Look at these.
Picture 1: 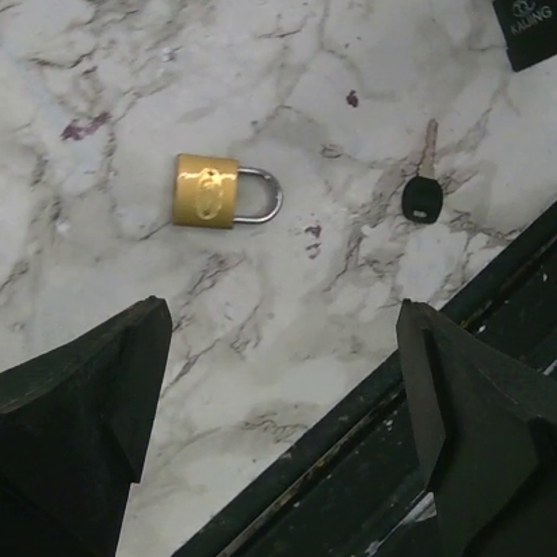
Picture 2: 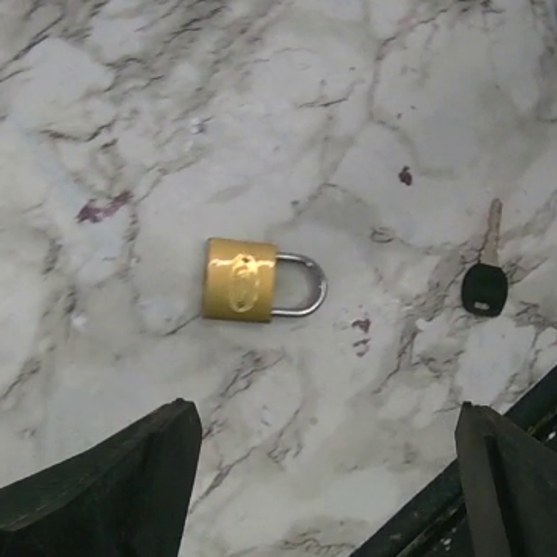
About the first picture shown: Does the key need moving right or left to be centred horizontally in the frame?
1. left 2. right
1
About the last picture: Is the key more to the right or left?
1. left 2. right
2
